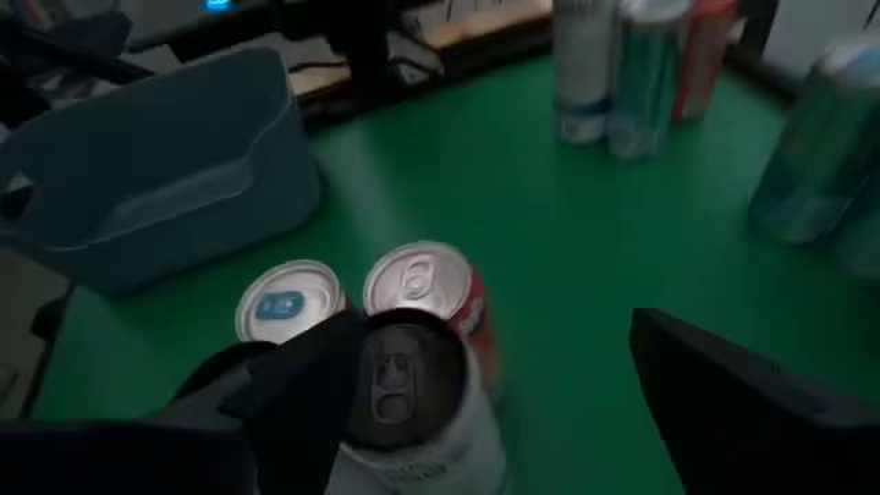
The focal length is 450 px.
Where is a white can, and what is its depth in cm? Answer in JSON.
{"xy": [591, 90], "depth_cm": 39.9}
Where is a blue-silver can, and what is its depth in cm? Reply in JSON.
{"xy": [820, 165], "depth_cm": 27.9}
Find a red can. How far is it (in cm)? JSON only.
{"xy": [701, 63], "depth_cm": 39.4}
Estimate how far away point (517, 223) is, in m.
0.402
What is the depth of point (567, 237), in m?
0.381
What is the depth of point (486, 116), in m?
0.516
